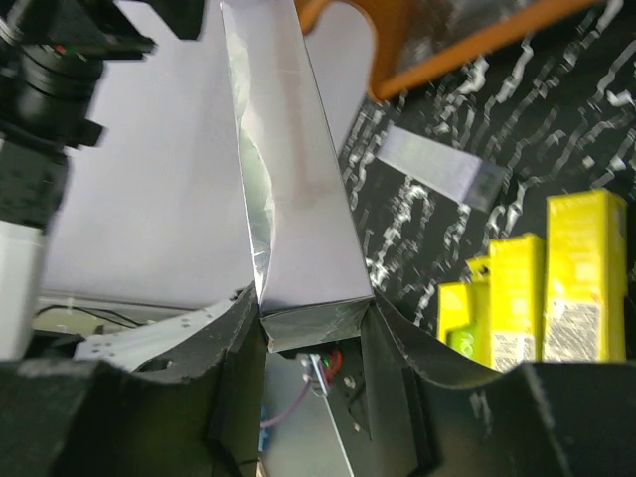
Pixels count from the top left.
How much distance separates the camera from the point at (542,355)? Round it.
11 inches
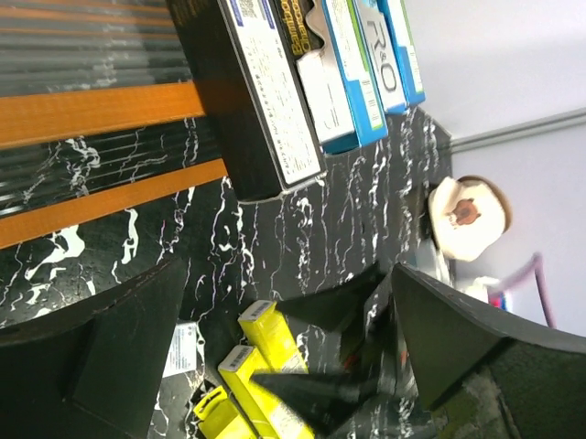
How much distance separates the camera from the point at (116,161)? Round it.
13 inches
